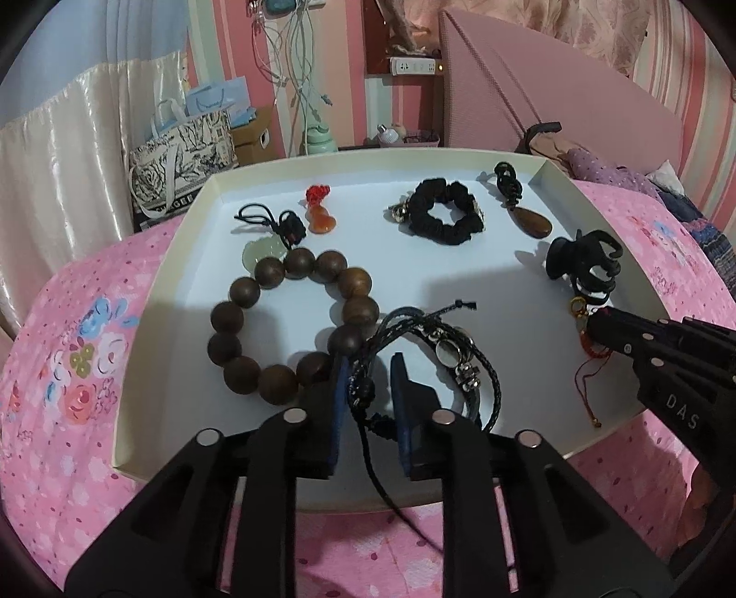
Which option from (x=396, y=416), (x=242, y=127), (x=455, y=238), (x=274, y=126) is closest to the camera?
(x=396, y=416)

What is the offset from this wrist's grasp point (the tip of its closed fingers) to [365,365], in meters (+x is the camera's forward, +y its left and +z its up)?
(-0.007, 0.001, 0.003)

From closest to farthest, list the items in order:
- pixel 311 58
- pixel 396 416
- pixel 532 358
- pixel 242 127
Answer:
pixel 396 416, pixel 532 358, pixel 242 127, pixel 311 58

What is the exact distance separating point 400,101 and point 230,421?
0.997m

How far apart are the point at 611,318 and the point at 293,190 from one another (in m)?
0.257

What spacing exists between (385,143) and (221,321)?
85.7 centimetres

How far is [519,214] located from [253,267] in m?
0.209

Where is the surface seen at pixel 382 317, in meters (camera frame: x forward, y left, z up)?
(0.157, -0.008, -0.013)

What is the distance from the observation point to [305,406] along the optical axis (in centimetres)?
8.3

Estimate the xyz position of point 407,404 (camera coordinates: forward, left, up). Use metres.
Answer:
(0.086, -0.013, -0.036)

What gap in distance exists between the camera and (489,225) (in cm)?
20.5

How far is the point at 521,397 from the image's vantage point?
0.125 meters

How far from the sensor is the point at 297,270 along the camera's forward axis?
0.164 metres

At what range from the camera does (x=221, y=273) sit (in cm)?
18.2

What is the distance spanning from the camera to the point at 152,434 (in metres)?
0.106

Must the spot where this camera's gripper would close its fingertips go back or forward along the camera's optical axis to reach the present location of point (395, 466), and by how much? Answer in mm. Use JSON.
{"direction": "back", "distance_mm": 22}

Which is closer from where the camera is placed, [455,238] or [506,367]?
[506,367]

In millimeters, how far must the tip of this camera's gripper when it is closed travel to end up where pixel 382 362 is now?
12

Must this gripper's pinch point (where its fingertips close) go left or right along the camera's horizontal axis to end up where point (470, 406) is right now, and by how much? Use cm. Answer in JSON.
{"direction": "right", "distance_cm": 4.8}

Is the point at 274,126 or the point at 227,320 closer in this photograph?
the point at 227,320

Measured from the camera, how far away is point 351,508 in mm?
96

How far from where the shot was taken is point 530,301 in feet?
0.527

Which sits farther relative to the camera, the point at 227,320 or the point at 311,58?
the point at 311,58

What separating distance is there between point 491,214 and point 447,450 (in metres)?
0.200

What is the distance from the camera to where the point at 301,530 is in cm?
9.0

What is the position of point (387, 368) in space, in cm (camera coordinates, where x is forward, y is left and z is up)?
(13.8, -1.0, -3.8)

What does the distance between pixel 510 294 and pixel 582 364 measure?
0.066m
